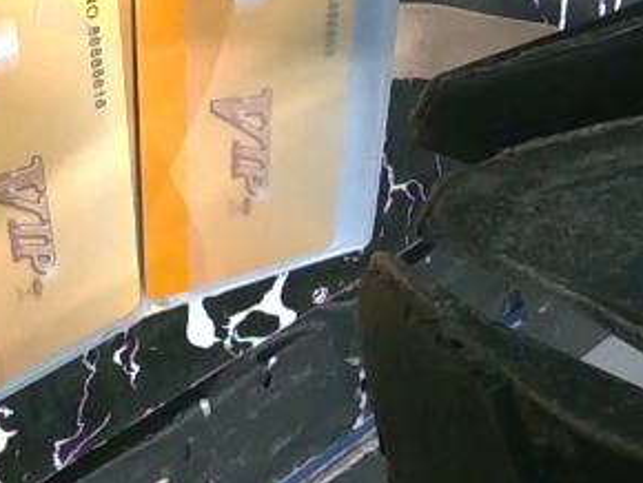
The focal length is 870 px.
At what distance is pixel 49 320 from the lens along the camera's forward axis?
0.18 meters

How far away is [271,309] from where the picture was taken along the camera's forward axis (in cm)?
26.2

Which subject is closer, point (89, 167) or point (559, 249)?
point (559, 249)

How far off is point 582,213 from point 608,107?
4.0 cm

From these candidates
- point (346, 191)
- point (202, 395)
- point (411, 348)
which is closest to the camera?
point (411, 348)

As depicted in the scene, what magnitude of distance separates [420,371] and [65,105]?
0.289 ft

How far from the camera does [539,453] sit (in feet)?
0.27

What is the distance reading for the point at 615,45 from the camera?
0.539 feet

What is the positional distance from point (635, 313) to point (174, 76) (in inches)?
3.81

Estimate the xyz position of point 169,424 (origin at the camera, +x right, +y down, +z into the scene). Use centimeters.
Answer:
(-4.5, 5.4, 25.8)

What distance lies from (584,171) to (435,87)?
0.04 meters

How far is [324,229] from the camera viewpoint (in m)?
0.24

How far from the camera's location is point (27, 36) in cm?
15.0

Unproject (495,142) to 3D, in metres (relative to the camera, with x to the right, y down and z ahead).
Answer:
(0.033, -0.019, 0.176)

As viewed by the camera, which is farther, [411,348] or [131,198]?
[131,198]

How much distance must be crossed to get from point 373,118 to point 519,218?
0.09m

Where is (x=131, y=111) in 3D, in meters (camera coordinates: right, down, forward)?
(-0.039, -0.027, 0.178)

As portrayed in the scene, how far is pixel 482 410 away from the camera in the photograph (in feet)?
0.31

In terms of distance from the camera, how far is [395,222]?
28.7 cm

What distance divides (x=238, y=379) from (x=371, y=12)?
0.401 ft

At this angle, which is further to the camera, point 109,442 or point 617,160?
point 109,442

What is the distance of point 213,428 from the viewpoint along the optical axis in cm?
27.3

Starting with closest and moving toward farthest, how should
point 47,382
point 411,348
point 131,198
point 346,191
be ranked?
point 411,348, point 131,198, point 47,382, point 346,191
